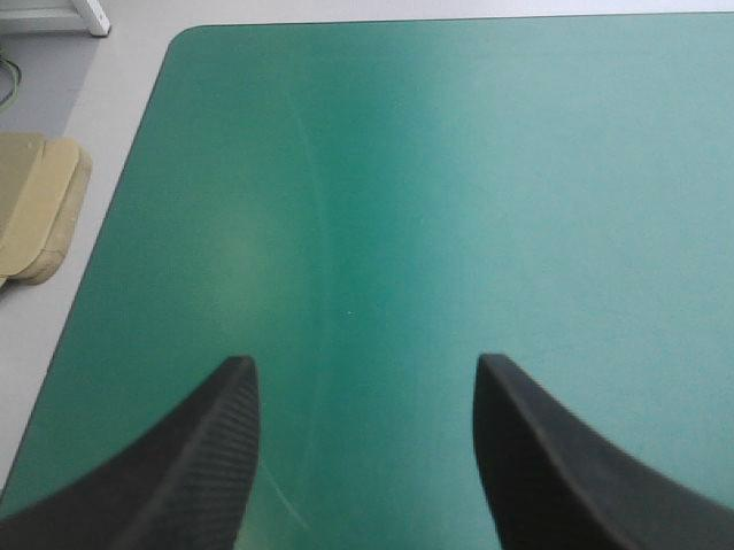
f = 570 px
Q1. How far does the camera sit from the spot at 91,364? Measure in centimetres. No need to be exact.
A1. 40 cm

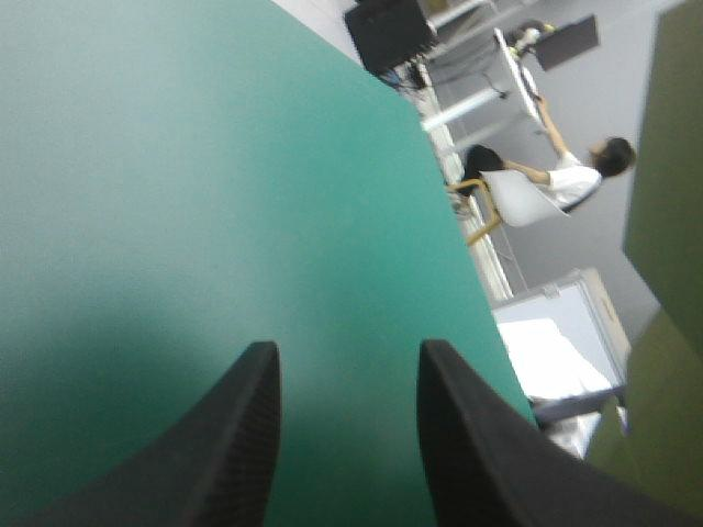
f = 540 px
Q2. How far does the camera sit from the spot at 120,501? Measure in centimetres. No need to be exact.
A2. 6 cm

